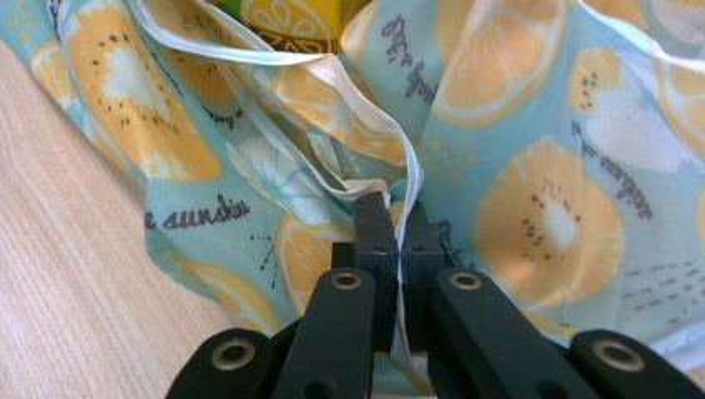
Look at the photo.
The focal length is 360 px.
- Which is nearer in depth, pixel [403, 348] or pixel [320, 211]?
- pixel [403, 348]
- Could you work out the distance between pixel [364, 201] and pixel [118, 44]?
- 100 mm
- Give the depth of pixel [609, 250] relative to the camera.
- 106 mm
- What distance separates pixel [489, 60] from the camera?
- 112 mm
- Which sits closer to the camera, pixel [364, 201] or pixel [52, 160], in this frame?
- pixel [364, 201]
- Pixel [320, 211] to pixel [52, 160], how far?
- 117 mm
